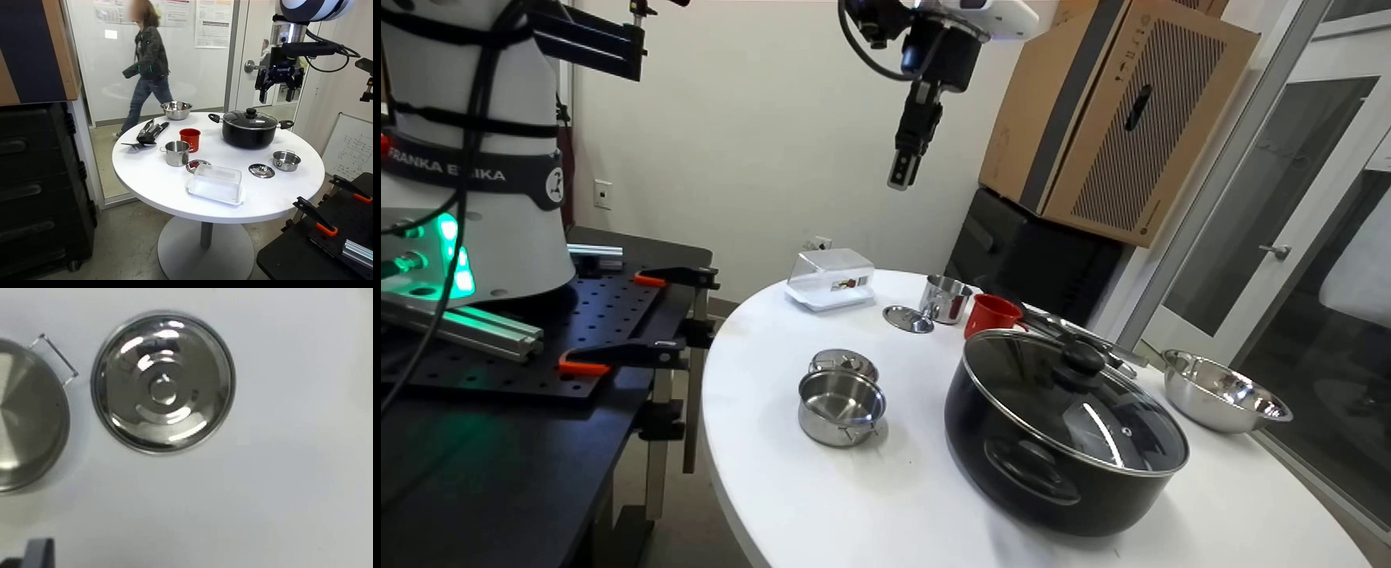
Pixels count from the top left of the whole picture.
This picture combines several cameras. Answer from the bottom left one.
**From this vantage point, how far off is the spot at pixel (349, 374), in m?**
0.425 m.

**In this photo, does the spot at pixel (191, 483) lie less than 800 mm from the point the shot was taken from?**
Yes.

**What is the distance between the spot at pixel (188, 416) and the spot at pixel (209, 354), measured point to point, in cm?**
4.3 cm.

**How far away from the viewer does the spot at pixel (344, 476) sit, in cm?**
44.0 cm.

